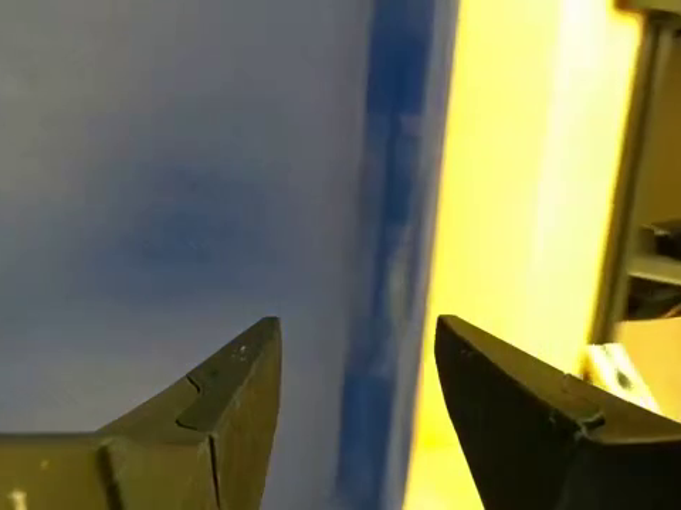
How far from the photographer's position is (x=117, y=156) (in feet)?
0.41

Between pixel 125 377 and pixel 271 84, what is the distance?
9.9 centimetres

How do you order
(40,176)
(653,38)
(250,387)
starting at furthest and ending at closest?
(653,38) → (40,176) → (250,387)

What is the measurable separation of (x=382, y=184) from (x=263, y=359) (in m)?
0.09

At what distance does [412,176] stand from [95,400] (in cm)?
12.2

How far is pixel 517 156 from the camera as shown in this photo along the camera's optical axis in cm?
18.1

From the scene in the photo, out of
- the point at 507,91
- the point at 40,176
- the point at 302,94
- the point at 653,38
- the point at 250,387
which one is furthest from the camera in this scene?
the point at 653,38

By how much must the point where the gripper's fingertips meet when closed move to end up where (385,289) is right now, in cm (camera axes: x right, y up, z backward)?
(1.2, 0.8, -5.4)

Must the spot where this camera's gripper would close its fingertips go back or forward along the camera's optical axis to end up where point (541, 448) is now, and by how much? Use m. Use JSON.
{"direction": "back", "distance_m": 0.045}

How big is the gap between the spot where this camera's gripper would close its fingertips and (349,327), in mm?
53

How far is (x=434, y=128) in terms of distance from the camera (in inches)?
6.15

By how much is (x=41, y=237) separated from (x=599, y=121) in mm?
207

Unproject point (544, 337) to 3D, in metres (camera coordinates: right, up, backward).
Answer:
(0.088, -0.036, -0.203)

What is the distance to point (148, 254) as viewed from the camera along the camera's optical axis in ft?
0.43

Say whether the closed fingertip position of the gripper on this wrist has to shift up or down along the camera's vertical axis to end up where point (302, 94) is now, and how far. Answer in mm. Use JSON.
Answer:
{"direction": "up", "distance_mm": 70}

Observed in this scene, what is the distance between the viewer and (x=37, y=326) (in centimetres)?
12.2

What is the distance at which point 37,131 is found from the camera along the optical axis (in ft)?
0.38

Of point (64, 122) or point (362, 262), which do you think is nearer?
point (64, 122)

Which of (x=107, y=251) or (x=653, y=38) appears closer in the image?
(x=107, y=251)

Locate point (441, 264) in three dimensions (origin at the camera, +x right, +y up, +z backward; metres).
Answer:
(0.038, -0.004, -0.176)

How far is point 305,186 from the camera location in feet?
0.48

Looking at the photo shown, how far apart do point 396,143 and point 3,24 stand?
114mm

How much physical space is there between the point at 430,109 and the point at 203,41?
0.07m

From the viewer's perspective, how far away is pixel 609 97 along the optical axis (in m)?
0.19

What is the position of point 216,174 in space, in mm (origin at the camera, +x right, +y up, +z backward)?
(-37, 24, -135)

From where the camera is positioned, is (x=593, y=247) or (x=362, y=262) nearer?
(x=362, y=262)

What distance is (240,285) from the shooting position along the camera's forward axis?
0.474ft
